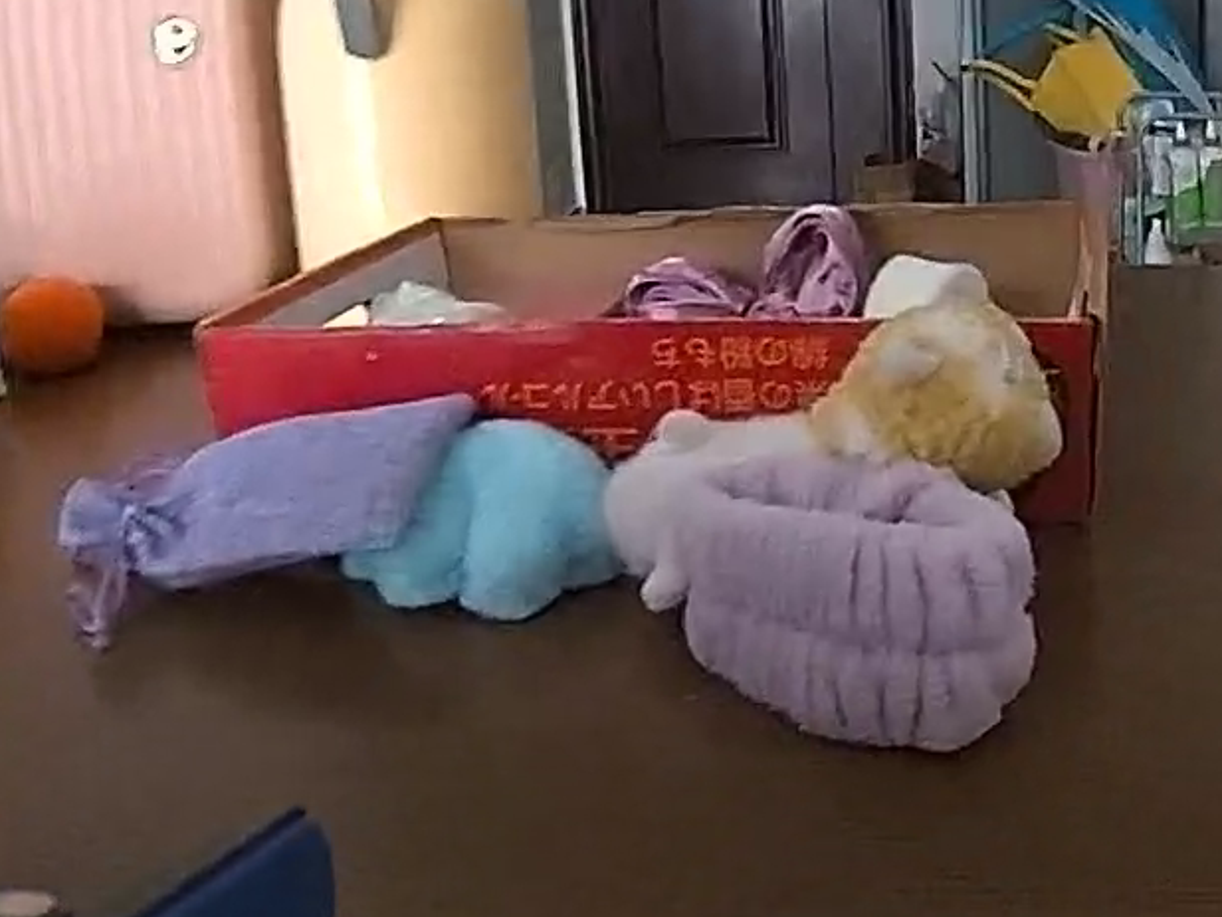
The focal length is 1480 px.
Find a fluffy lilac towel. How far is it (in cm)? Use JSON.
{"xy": [860, 603], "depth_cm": 34.7}
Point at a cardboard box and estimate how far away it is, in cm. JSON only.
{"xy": [585, 371], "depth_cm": 49.6}
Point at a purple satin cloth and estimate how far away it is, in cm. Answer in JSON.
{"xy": [814, 254], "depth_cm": 65.5}
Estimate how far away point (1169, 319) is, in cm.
74.0
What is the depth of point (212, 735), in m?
0.374
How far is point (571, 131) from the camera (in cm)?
498.8
